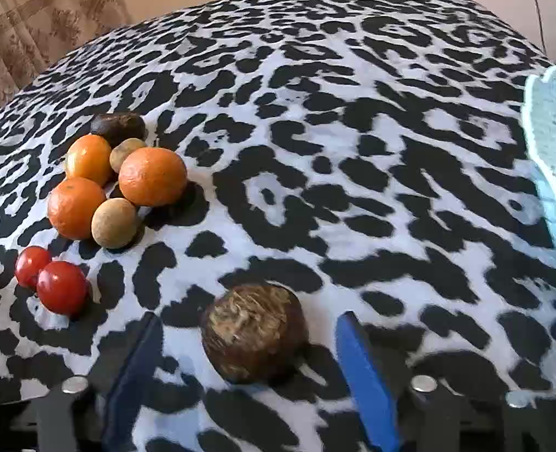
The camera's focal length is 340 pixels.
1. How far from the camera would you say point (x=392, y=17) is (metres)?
around 0.311 m
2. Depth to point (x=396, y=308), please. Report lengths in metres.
around 0.132 m
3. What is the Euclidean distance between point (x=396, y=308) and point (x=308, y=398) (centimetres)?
around 5.1 cm
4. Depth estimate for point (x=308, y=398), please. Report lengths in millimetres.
around 116 mm
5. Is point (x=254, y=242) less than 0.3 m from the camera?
yes
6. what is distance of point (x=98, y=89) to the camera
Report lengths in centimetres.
around 31.2 cm
